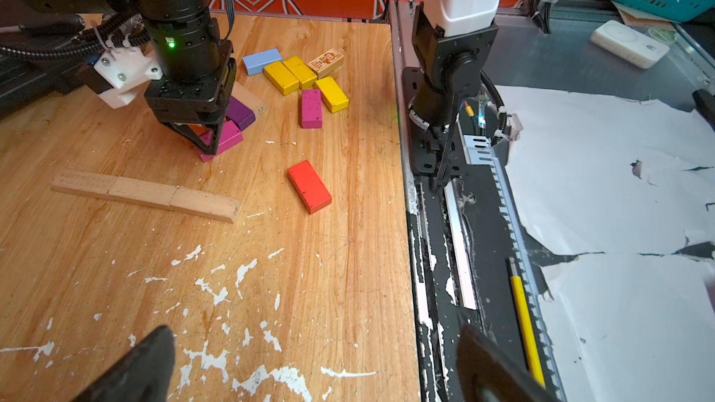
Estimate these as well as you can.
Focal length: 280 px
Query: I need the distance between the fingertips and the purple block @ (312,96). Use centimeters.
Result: 36.6 cm.
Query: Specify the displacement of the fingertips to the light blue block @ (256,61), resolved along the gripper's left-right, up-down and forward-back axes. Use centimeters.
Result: Left by 9.7 cm, up by 3.7 cm, forward by 43.2 cm.
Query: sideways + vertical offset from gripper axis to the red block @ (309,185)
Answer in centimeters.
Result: Left by 0.8 cm, down by 7.5 cm.
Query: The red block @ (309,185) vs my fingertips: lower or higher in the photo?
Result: Higher.
